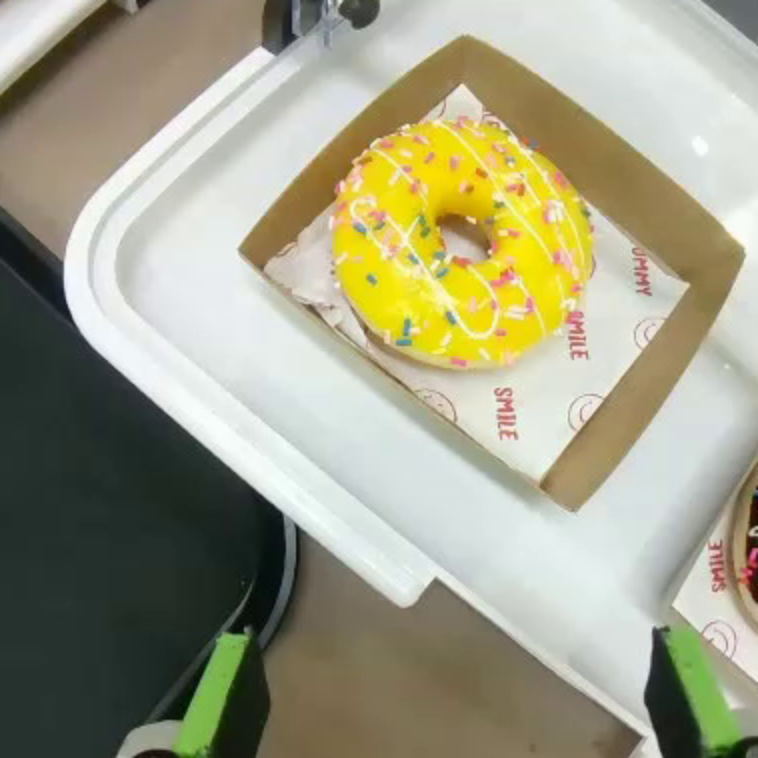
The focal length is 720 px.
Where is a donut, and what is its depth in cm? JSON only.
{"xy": [449, 309], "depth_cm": 23.1}
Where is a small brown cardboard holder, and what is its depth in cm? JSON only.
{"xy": [613, 177], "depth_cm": 26.4}
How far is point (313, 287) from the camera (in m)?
0.244
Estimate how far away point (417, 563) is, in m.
0.230
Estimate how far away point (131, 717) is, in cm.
23.0
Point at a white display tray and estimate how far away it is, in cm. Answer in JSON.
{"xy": [279, 399], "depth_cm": 24.8}
